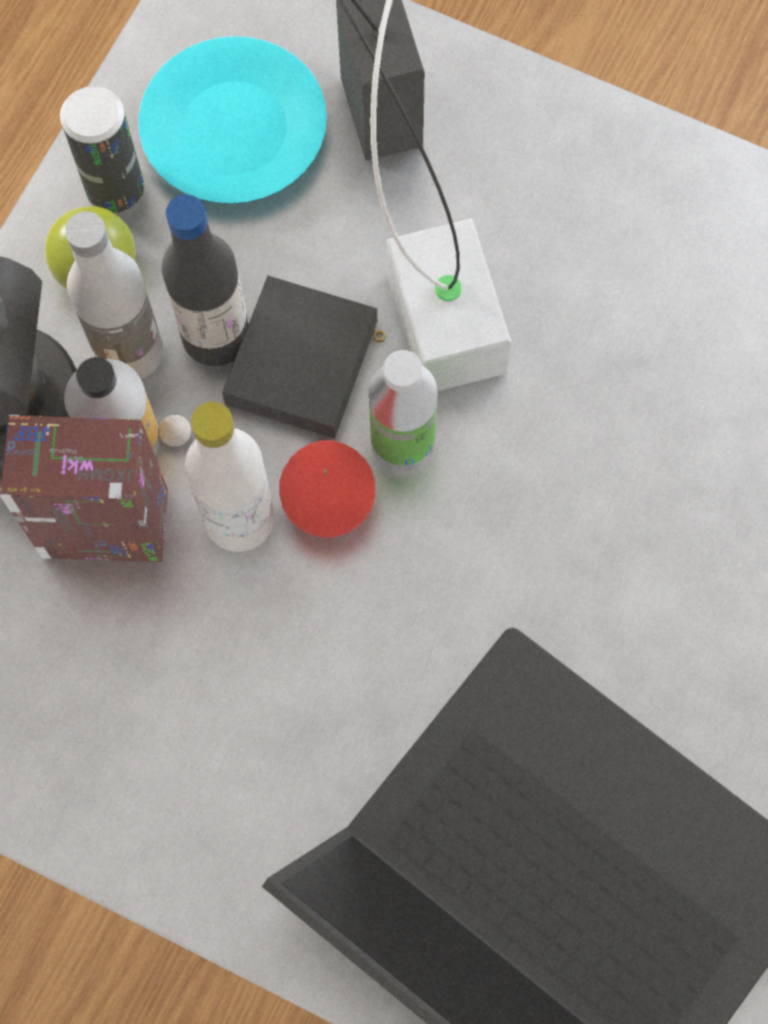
The range from the camera to the ball near (174, 430) is 5.0 feet.
From where the picture was taken, the can near (102, 148) is about 5.0 feet away.
Along the camera's viewing axis, the bottle near (402, 412) is 4.7 feet out.
The distance between the lens and the spot at pixel (385, 964) is 4.1 feet.
